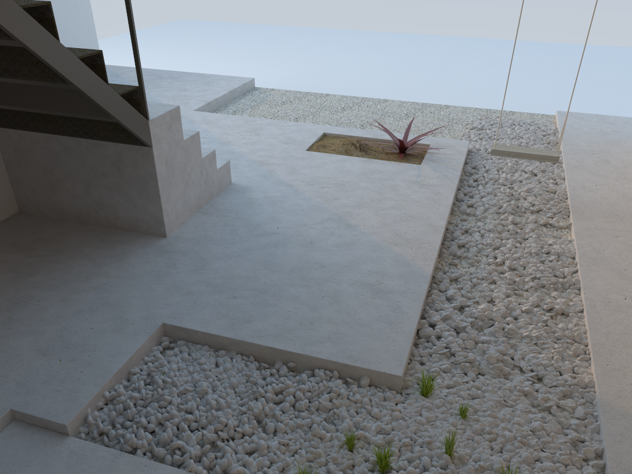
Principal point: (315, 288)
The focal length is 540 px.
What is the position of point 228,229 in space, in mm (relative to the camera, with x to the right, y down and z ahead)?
(-566, -384, 3530)

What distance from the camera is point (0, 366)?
2.41 meters

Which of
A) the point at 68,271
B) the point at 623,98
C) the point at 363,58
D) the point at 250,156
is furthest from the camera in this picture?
the point at 363,58

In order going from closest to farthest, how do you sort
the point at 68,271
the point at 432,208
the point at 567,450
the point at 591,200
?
the point at 567,450 < the point at 68,271 < the point at 432,208 < the point at 591,200

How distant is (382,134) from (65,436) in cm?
399

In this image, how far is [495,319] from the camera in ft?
9.35

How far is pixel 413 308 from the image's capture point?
2810 millimetres

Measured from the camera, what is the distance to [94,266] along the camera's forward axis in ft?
10.3

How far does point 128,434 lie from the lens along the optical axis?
7.07ft

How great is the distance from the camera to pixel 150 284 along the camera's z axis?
2973mm

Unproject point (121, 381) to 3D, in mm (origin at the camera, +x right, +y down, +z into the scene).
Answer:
(-872, 418, 2440)

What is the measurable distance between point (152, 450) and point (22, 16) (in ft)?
5.80

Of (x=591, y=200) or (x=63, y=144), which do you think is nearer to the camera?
(x=63, y=144)

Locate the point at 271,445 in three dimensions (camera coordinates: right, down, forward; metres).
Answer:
(-0.18, 0.62, 2.15)

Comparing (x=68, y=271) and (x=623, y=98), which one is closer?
(x=68, y=271)

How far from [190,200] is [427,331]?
1.84 m

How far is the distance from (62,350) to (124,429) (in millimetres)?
556

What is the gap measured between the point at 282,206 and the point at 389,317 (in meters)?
1.43

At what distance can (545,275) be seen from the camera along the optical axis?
3.26 metres

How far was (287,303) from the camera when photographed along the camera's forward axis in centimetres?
284

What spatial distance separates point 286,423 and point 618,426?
136 centimetres

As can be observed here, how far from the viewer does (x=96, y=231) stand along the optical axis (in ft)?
11.4

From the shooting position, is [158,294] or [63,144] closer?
[158,294]
